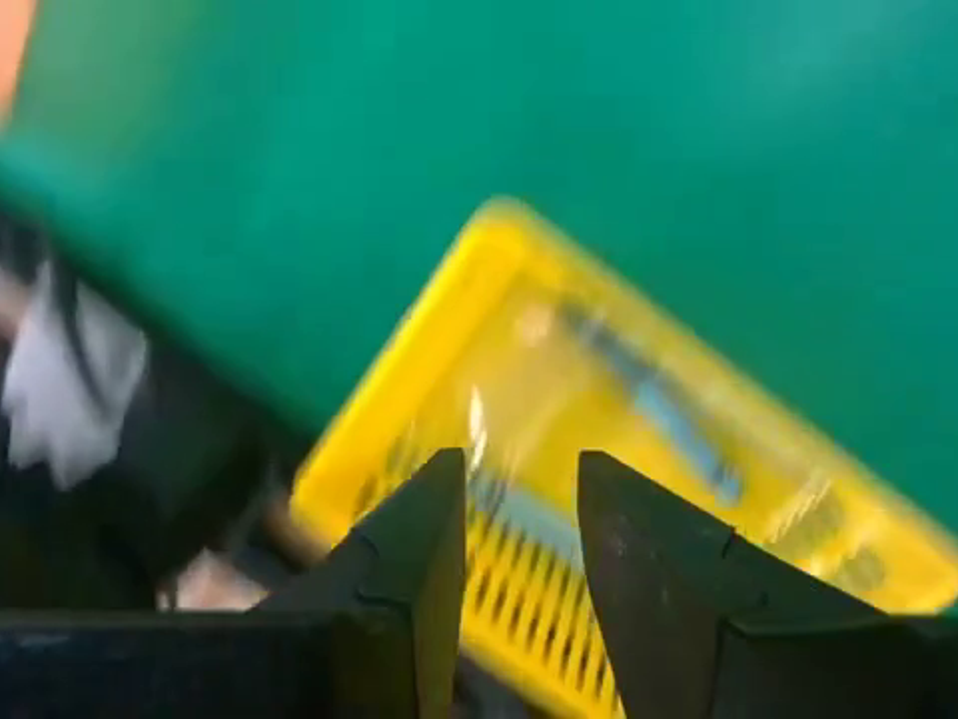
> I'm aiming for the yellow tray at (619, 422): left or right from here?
That's right.
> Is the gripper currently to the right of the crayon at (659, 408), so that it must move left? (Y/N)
N
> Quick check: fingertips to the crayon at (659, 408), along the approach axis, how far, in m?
It's 0.10 m.
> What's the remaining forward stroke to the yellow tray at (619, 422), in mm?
108 mm.
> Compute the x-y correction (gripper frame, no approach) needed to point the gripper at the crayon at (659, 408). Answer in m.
Move the gripper 0.06 m right and 0.03 m down.
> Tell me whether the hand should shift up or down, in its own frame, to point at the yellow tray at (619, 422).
Move down.
